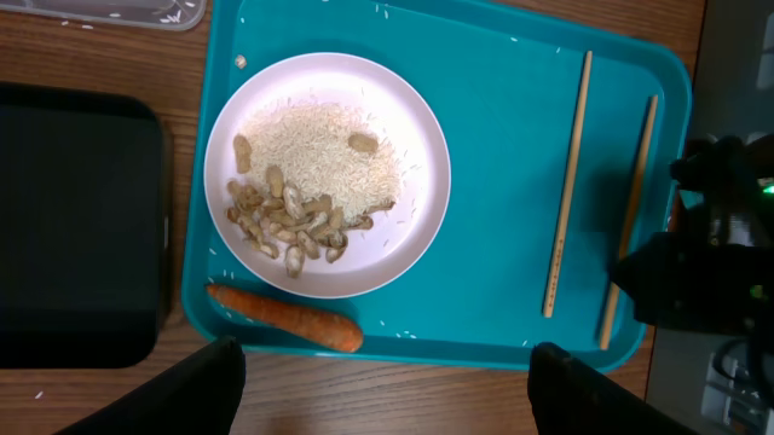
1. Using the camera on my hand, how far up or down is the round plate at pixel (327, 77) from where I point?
Up 3.7 cm
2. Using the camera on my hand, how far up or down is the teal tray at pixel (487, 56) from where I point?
Up 5.0 cm
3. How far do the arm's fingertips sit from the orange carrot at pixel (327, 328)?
About 21.9 cm
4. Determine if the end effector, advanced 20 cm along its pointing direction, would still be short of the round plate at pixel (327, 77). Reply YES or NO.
YES
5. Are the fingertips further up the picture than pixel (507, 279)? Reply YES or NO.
NO
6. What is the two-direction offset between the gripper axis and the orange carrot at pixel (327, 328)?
Left 4.7 cm / down 13.7 cm
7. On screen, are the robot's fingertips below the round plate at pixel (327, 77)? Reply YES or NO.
YES
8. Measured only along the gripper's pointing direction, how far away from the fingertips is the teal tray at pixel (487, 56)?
About 28.7 cm
